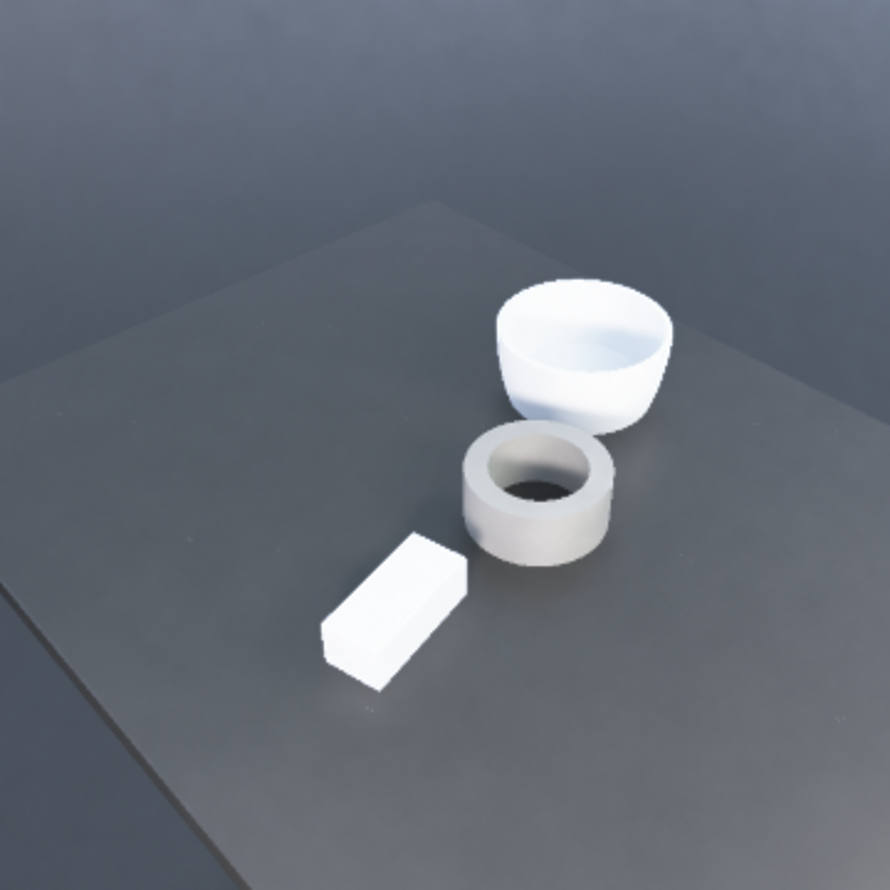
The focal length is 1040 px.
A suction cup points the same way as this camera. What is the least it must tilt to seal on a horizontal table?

50°

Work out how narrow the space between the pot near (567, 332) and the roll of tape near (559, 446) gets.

37 millimeters

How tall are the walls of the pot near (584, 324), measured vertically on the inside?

60 millimeters

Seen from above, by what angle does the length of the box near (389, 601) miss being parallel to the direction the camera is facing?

36°

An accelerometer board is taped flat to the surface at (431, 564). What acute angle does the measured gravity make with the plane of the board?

90°

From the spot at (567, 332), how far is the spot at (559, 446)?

191 millimeters

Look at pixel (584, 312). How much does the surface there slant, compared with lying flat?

83°

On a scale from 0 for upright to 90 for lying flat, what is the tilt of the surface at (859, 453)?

90°

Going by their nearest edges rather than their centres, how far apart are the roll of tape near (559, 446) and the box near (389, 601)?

43 millimeters

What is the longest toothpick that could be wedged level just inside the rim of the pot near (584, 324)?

137 millimeters

